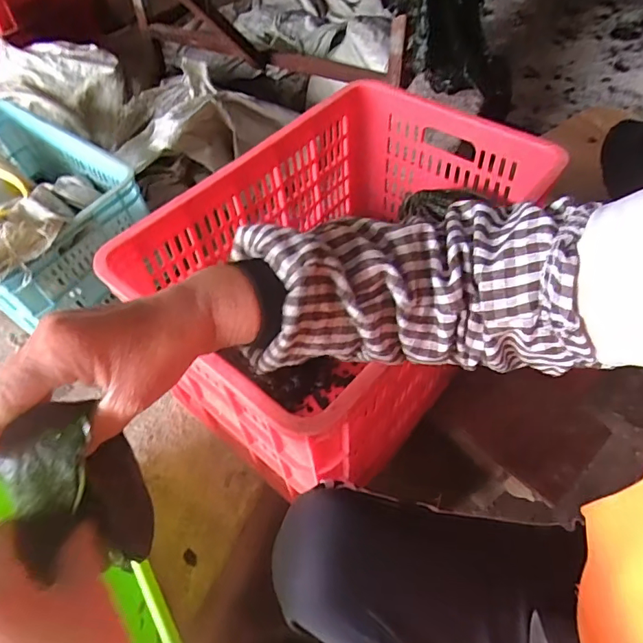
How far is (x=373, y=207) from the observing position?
0.960m

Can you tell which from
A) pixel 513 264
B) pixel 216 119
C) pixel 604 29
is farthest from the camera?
pixel 604 29

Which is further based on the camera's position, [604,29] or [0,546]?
[604,29]

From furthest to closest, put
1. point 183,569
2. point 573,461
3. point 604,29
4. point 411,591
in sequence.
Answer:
point 604,29 > point 573,461 > point 183,569 > point 411,591

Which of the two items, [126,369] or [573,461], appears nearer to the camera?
[126,369]

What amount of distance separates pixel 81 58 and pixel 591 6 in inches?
75.09

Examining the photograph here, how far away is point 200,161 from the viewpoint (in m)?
1.320

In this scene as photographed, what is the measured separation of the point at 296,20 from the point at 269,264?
2196 mm

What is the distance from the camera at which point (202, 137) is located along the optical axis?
1.254 metres

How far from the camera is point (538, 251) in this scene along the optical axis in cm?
28.6

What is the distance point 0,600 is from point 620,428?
791mm

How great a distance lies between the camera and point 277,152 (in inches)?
27.94

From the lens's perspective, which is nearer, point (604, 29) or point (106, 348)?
point (106, 348)

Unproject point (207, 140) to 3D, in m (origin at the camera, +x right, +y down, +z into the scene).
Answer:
(-0.293, -0.467, 1.265)

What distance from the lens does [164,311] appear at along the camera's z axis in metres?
0.271

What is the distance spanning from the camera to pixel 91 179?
122.1cm

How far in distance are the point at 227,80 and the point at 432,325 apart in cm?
204.3

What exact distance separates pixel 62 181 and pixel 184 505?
0.939m

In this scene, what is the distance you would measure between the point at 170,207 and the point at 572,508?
0.729 m

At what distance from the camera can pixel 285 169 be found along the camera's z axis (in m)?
0.754

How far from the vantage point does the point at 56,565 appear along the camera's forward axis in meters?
0.251

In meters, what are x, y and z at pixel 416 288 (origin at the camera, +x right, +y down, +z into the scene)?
(0.063, -0.021, 0.322)

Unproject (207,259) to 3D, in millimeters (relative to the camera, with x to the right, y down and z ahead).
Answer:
(-167, -91, 720)
